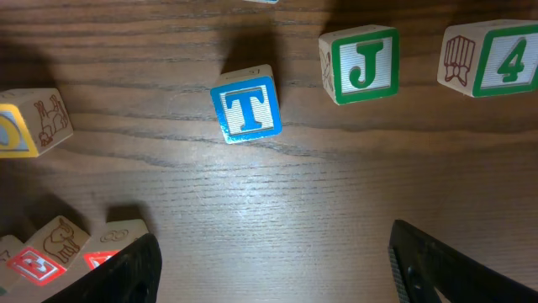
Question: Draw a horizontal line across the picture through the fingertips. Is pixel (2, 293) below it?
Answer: Yes.

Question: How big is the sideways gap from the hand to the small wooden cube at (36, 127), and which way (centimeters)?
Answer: Left: 12.1 centimeters.

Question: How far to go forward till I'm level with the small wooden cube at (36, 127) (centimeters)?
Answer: 6.1 centimeters.

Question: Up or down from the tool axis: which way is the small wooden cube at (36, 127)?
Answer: Up.

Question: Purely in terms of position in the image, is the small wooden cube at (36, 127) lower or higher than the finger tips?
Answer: Higher.

